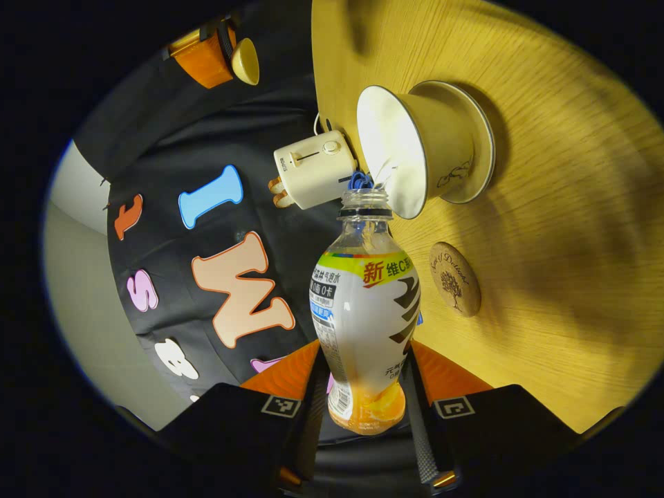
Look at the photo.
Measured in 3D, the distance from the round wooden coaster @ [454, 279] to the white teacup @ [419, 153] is 170 mm.
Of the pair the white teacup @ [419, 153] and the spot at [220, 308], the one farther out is the spot at [220, 308].
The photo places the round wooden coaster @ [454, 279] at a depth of 202 mm.
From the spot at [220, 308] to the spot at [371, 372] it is 786 mm.
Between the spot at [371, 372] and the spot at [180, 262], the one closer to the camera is the spot at [371, 372].
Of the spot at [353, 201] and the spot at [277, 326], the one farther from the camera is the spot at [277, 326].
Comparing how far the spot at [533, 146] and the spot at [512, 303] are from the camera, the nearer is the spot at [533, 146].
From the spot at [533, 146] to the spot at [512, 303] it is 132 mm.
